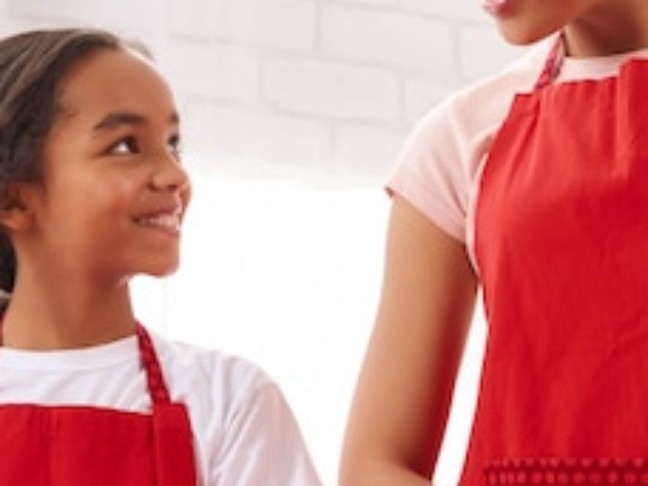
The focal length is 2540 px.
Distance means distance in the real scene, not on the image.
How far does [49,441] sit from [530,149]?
0.57 m

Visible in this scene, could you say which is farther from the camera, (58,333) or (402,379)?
(58,333)

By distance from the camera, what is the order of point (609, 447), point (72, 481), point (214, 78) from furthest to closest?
1. point (214, 78)
2. point (72, 481)
3. point (609, 447)

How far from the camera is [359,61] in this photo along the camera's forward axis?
3869 millimetres

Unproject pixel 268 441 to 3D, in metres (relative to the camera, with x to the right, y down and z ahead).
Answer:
(-0.05, 0.18, 2.33)

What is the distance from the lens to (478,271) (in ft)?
6.61

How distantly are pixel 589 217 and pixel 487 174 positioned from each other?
11cm

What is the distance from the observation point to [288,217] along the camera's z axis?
12.3 ft

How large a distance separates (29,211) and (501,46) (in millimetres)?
1672

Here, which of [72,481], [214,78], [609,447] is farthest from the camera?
[214,78]

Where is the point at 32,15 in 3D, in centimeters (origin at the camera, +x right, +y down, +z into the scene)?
(-40, -31, 346)

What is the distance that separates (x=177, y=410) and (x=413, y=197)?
400mm

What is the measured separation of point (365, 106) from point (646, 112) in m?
1.94

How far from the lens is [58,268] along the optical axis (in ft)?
8.01

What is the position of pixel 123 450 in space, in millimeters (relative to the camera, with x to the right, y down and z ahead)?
(-180, 186, 2293)

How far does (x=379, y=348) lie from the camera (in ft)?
6.58

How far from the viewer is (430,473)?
2.01 meters

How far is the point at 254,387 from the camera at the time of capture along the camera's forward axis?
2375mm

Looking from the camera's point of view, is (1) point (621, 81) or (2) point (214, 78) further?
(2) point (214, 78)

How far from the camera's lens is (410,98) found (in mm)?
3916

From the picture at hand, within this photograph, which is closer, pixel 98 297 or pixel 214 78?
pixel 98 297

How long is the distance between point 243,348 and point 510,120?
167 centimetres

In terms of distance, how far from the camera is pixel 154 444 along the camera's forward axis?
2304 millimetres
